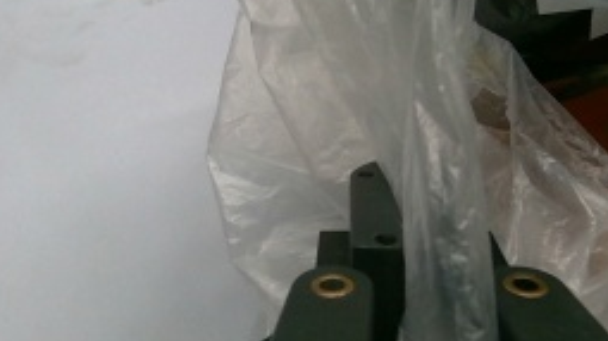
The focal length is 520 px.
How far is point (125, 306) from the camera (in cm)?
15.3
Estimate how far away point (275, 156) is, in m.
0.182
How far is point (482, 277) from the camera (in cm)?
7.5
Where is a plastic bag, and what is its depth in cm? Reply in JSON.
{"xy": [365, 60], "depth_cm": 12.3}
